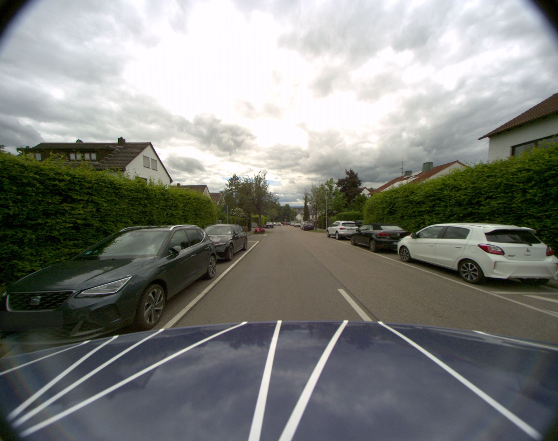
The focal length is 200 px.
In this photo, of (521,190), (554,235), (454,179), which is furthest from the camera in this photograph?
(454,179)

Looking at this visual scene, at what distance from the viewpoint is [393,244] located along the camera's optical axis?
28.5 feet

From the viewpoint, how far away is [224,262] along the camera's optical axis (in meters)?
7.38

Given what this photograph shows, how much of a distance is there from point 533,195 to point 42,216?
13909 mm

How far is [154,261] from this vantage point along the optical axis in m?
3.32

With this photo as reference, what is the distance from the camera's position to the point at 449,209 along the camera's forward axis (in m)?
9.47

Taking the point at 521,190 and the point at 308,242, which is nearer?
the point at 521,190

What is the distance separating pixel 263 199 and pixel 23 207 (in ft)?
79.4

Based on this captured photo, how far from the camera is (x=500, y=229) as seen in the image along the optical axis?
718 cm

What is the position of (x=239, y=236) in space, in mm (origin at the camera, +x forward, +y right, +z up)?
(10029, -2058, -689)

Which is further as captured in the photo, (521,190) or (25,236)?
(521,190)

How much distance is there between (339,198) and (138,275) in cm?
3873

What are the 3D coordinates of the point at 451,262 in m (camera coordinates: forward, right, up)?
(5.21, 4.55, -1.05)

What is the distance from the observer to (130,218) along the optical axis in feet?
22.8

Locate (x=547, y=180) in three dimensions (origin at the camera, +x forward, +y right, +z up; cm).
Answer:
(605, 825, 130)

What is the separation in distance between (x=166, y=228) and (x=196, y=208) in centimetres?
292

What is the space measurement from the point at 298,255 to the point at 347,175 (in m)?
41.5

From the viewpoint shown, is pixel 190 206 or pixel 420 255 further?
pixel 190 206

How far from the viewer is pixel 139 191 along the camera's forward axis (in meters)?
7.18

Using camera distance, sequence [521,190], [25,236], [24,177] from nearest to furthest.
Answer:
[24,177]
[25,236]
[521,190]

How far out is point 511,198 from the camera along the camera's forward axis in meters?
7.10

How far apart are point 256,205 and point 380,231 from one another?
23192 mm

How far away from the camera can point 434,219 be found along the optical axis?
1000cm
